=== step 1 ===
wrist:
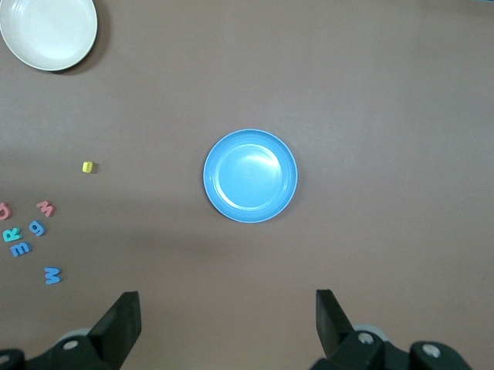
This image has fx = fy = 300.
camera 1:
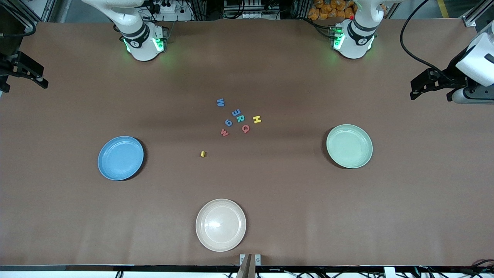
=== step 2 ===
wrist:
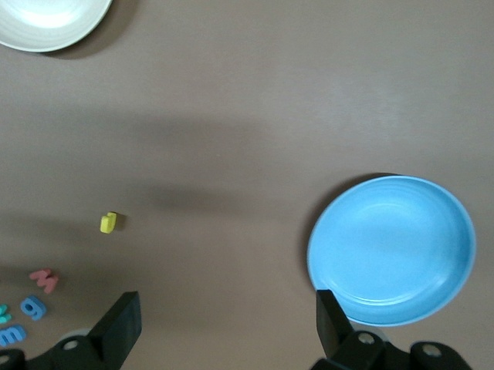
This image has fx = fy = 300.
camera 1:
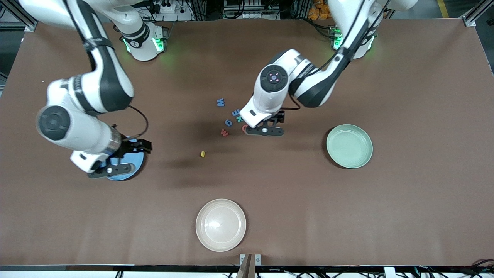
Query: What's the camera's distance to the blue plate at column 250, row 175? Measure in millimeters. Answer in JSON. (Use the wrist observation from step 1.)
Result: {"value_mm": 646}
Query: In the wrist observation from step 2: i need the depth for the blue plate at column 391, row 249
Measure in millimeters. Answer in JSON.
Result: {"value_mm": 378}
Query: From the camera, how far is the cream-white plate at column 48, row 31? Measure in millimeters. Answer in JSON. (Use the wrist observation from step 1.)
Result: {"value_mm": 623}
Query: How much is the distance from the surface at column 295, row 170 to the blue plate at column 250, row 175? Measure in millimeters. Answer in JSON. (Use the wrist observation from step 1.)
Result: {"value_mm": 98}
